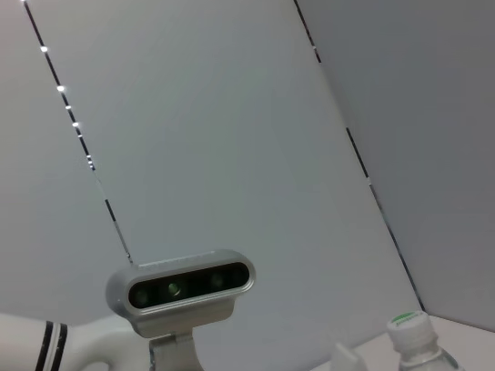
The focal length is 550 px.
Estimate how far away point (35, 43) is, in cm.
80.1
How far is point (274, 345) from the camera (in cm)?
85.2
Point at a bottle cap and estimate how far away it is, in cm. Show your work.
Location: (410, 329)
Edges: (391, 338), (431, 322)
Size in the image = sqrt((431 - 391)^2 + (338 - 322)^2) = 43 px
Actual size ≈ 3.0 cm
Depth = focal length * actual size / size in the image = 550 * 3.0 / 43 = 38.4 cm
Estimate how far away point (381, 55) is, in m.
0.72
